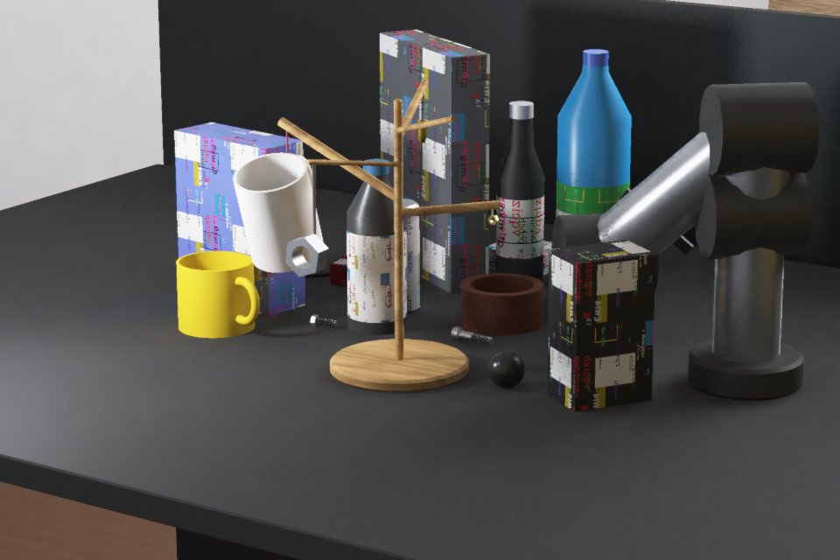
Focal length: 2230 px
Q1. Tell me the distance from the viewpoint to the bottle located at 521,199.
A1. Somewhere near 2.76 m.

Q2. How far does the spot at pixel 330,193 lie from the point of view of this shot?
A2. Roughly 3.28 m from the viewpoint.

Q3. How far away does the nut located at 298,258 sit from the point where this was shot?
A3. I'd say 2.36 m.

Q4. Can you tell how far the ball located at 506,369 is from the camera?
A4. Looks like 2.40 m.

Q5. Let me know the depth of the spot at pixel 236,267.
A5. About 2.66 m from the camera.

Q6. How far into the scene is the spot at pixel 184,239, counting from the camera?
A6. 2.75 m.

